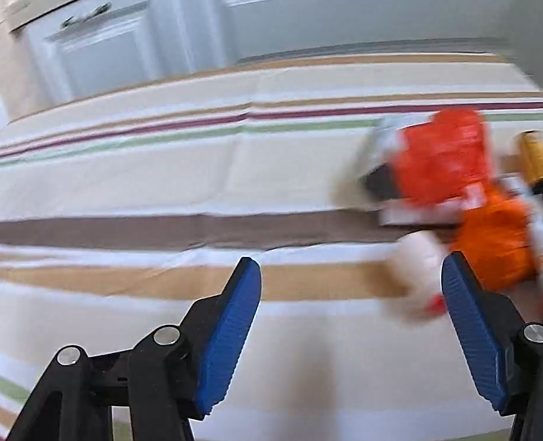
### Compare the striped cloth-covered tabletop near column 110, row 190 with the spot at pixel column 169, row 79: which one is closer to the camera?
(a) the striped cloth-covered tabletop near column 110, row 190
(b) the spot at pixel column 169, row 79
a

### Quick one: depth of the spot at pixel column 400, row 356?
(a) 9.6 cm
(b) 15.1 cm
b

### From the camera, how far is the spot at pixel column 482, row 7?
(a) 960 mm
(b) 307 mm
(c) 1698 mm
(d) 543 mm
d

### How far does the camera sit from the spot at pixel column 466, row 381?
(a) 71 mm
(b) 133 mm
b

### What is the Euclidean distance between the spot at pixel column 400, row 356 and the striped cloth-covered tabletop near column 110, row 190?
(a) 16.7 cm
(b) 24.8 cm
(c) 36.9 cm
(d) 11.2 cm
b

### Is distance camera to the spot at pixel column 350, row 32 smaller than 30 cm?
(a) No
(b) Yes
a

